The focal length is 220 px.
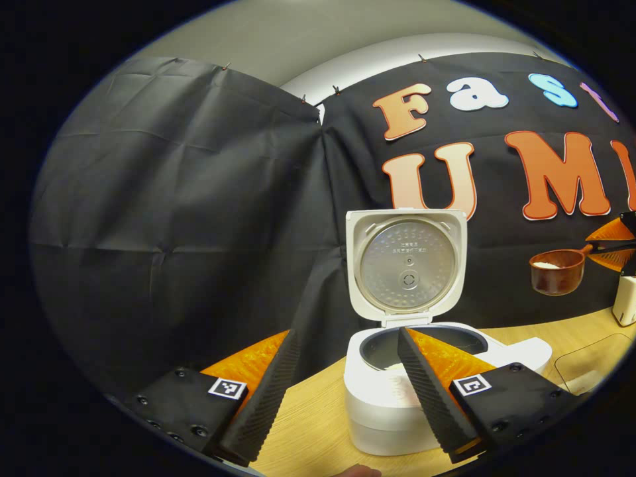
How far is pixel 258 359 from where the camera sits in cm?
9.9

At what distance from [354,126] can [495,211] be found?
2.471ft

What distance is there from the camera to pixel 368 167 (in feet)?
2.693

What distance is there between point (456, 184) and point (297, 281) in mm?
654

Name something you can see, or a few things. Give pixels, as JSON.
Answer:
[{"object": "white holder", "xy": [628, 299]}, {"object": "wooden table", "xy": [310, 424]}, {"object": "rice cooker", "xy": [383, 405]}, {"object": "wooden spoon", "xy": [556, 271]}]

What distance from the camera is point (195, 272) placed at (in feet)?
1.734

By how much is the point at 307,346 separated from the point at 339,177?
81.1 cm

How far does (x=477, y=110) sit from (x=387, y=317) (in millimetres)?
778

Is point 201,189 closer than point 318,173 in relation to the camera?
Yes

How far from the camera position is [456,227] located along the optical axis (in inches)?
13.45

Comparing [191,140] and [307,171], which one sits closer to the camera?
[191,140]

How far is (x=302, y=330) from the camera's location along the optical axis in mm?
696

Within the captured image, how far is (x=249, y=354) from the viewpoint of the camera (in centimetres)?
10.4

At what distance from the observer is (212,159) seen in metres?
0.598

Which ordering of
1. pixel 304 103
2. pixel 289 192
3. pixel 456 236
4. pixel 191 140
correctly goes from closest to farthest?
1. pixel 456 236
2. pixel 191 140
3. pixel 289 192
4. pixel 304 103

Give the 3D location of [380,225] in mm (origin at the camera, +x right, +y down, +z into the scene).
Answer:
(116, -28, 379)

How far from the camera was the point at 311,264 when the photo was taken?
31.54 inches

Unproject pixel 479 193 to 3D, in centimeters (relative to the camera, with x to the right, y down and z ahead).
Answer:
(46.4, -15.2, 46.9)
